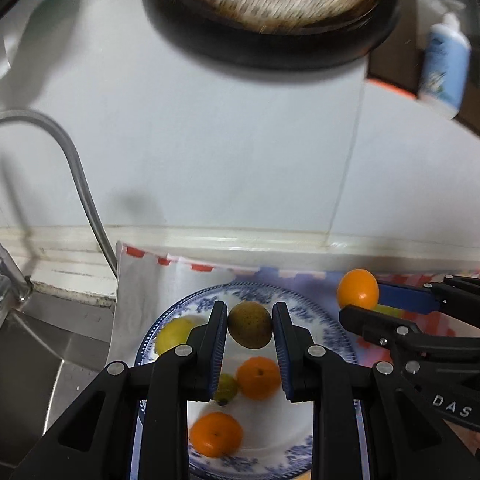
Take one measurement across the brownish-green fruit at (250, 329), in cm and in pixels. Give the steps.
True span ≈ 2.8 cm
Endpoints: (250, 301), (250, 349)
Apparent span = 349 - 301 = 48 px
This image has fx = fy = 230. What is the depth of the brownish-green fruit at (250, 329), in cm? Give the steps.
Distance = focal length · true span / apparent span = 230 · 2.8 / 48 = 13.4 cm
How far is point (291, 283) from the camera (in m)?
0.274
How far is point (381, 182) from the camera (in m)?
0.214
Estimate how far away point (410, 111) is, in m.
0.153
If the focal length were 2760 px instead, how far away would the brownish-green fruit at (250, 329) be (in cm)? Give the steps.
Distance = focal length · true span / apparent span = 2760 · 2.8 / 48 = 161.0 cm
